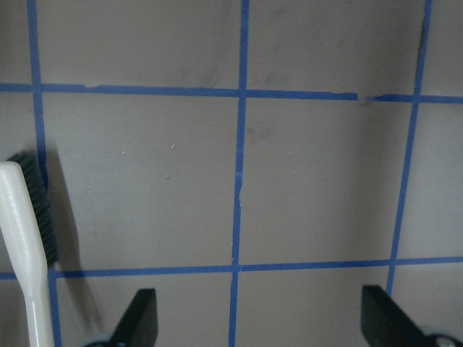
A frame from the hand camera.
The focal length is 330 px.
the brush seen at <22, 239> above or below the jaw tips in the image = above
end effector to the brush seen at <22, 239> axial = 8.8in
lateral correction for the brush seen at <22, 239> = left
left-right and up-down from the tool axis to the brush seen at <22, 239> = left by 10.1in, then down by 1.5in
